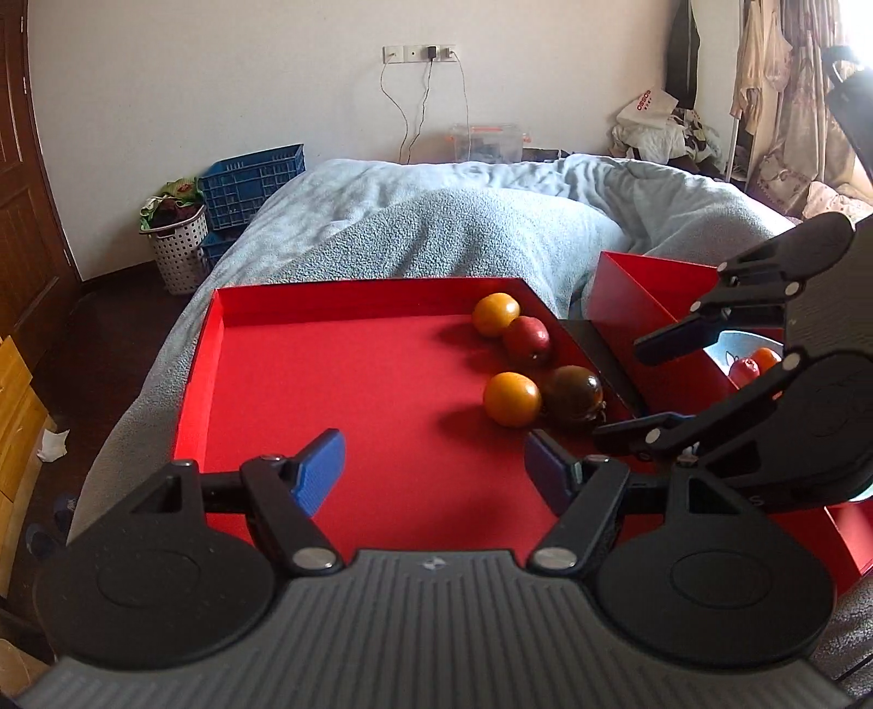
Q: Which has the lower depth value, the blue plate or the blue crate?
A: The blue plate.
Q: Would you say the red fruit is wider than 4.5 centimetres?
A: No.
Q: I need to know which of the dark tomato and the grey-blue blanket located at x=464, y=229 is farther from the camera.
A: The grey-blue blanket.
Q: What is the Euclidean distance between the blue plate located at x=726, y=349 and the white laundry basket located at x=178, y=246? A rough figure will do. Spell it out.
A: One hundred eighty centimetres.
